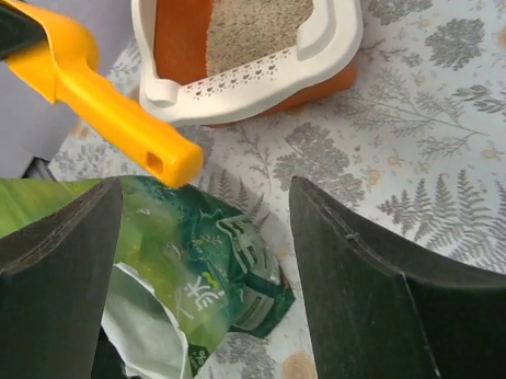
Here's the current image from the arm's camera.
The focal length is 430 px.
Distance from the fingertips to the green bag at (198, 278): 0.284 m.
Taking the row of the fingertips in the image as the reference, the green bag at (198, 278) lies below it.
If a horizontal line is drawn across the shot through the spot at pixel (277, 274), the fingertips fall above it.
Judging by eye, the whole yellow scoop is 0.265 m from the camera.
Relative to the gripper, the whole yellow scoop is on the left.
